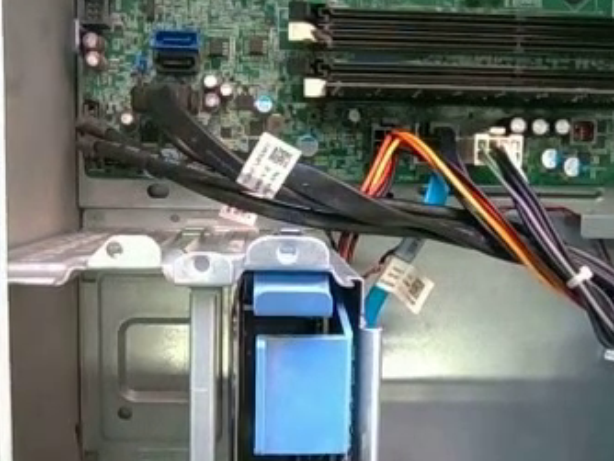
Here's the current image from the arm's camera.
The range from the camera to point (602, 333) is 9.9 in.
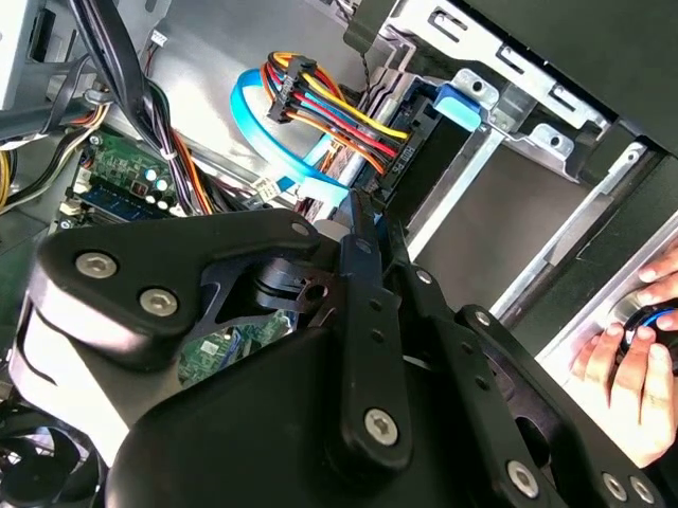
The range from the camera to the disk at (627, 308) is 14.4 in.
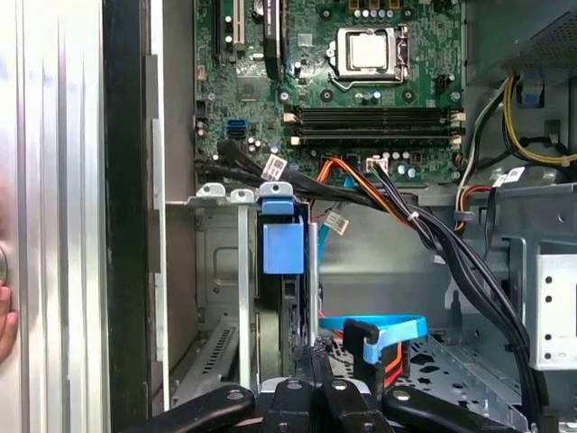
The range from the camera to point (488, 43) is 11.8 in.
